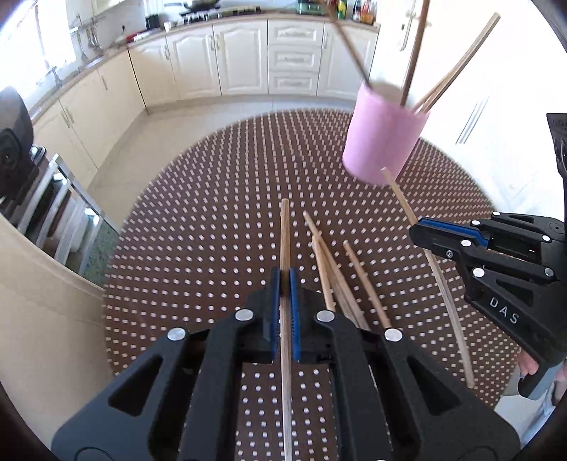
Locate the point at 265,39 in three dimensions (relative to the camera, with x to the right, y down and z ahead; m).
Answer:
(-0.147, -1.304, 1.192)

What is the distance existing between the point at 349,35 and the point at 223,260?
1.726m

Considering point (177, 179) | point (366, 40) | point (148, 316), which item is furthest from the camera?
point (366, 40)

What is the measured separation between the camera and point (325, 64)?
1361 millimetres

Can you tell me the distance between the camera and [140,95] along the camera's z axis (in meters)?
1.470

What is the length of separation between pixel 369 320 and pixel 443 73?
634mm

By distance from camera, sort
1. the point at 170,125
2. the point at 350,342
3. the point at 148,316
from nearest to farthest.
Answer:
the point at 350,342
the point at 148,316
the point at 170,125

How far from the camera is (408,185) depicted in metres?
0.255

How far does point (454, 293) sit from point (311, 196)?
197 mm

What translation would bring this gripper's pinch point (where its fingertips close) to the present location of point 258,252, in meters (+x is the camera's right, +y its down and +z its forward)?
(-0.025, -0.004, 0.070)

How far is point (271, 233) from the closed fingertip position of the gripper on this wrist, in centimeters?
8.7

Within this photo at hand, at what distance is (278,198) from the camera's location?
0.774ft

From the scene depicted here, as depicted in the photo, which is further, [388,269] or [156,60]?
[156,60]

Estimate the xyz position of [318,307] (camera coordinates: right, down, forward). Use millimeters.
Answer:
(14, 38, 89)

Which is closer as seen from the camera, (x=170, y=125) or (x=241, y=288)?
(x=241, y=288)

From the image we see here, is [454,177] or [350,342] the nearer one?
[350,342]

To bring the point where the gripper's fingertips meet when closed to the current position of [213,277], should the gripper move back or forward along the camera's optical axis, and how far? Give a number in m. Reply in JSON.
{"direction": "forward", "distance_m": 0.055}

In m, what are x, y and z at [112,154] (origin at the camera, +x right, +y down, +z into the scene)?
(-1.355, -0.505, 1.263)

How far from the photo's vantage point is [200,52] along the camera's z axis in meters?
1.241

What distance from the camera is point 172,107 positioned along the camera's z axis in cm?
164.0

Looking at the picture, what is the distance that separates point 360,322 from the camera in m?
0.160

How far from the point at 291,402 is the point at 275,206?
0.615 ft

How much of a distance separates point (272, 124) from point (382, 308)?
0.282 meters

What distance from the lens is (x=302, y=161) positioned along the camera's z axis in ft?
0.882

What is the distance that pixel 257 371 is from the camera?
0.141 metres

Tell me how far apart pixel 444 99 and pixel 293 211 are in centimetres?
55.6

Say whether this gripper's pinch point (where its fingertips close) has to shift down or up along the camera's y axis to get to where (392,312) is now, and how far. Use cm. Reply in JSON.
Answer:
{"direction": "down", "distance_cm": 5.0}
